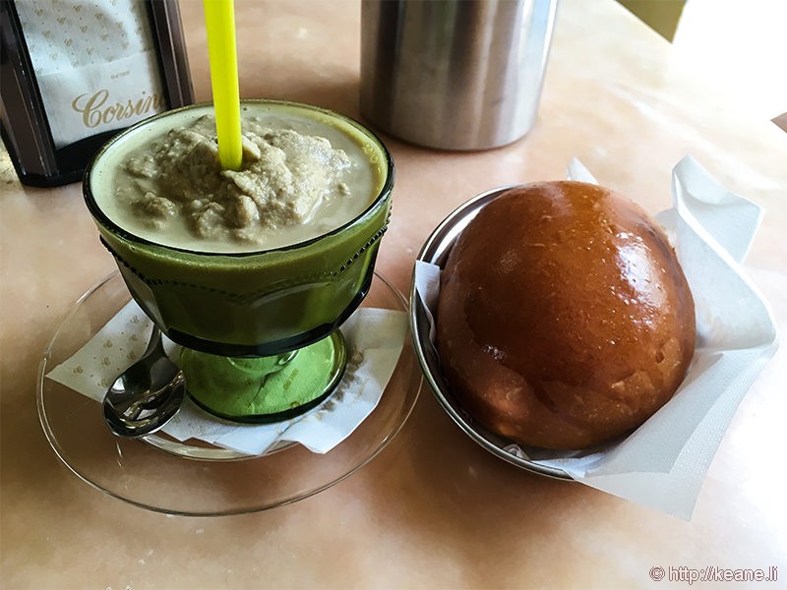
How far from the camera would you say the stainless steel bowl is?
Options: 40.9 centimetres | 166.6 centimetres | 82.6 centimetres
Answer: 40.9 centimetres
Compared to 22 centimetres, is the clear glass saucer wider?
Options: Yes | No
Answer: No
Can you tell how far the glossy bun crust is from the camera?
Options: 37.4 centimetres | 8.1 centimetres | 17.5 centimetres
Answer: 37.4 centimetres
Hey, how wide's the glossy bun crust?
Options: 2.7 centimetres | 1.4 centimetres | 5.0 centimetres | 9.4 centimetres
Answer: 9.4 centimetres
Does the metal spoon surpass 6 centimetres in width?
Options: Yes | No
Answer: No
What's the green glass cup's width?
Options: 10.1 centimetres | 15.9 centimetres
Answer: 10.1 centimetres
